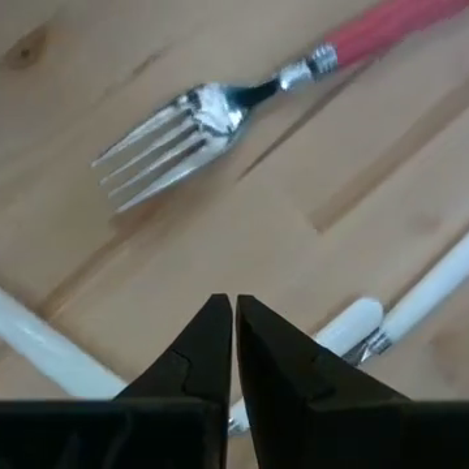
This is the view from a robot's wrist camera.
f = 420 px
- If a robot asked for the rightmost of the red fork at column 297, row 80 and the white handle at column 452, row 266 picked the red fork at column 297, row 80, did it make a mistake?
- yes
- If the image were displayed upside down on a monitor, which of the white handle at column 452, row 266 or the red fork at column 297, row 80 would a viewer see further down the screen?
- the red fork
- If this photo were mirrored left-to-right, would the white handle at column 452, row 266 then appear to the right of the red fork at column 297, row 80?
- no
